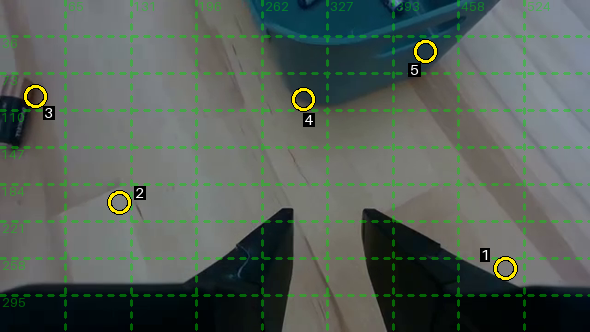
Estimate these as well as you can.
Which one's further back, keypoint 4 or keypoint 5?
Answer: Keypoint 4.
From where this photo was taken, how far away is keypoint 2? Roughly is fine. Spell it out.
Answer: One hundred eighty-five millimetres.
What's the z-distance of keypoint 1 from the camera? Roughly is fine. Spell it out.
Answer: One hundred seventy-two millimetres.
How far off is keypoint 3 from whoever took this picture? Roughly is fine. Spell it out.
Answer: Two hundred eight millimetres.
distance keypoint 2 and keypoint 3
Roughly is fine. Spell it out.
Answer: One hundred four millimetres.
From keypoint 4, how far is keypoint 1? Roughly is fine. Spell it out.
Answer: One hundred fifty-nine millimetres.
